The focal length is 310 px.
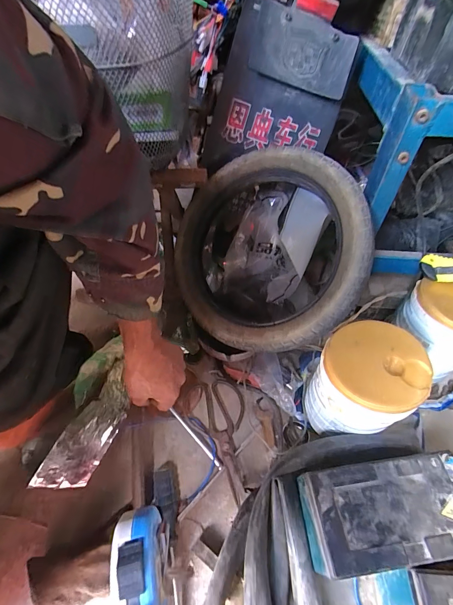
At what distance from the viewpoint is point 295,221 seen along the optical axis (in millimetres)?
435

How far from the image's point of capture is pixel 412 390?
360mm

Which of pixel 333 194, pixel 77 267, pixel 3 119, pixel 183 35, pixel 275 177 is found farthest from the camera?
pixel 275 177

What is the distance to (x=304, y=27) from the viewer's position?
17.42 inches

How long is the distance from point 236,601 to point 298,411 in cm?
26.0

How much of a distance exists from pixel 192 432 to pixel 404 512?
0.30 m

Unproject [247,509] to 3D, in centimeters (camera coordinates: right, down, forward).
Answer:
(2.8, 28.0, 41.7)

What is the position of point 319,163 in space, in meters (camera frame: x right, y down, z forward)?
(0.139, -0.209, 0.461)

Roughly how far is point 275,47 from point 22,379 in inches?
23.82

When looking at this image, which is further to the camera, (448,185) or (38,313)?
(448,185)

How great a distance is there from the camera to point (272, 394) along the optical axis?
0.52 m

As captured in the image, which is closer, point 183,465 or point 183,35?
point 183,35

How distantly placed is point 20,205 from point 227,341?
36.2 cm

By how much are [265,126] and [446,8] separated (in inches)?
10.11

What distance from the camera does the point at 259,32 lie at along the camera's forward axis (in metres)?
0.45

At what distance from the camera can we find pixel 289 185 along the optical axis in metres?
0.51

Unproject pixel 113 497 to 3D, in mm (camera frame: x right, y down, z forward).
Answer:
(-170, 293, 463)

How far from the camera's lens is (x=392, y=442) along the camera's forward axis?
424 millimetres

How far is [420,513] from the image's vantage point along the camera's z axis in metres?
0.34

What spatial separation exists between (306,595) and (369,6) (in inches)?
33.72

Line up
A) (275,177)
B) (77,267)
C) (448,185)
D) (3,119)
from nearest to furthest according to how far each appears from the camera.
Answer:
(3,119) → (77,267) → (275,177) → (448,185)

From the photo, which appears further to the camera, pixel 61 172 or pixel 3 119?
pixel 61 172

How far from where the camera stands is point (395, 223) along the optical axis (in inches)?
24.74
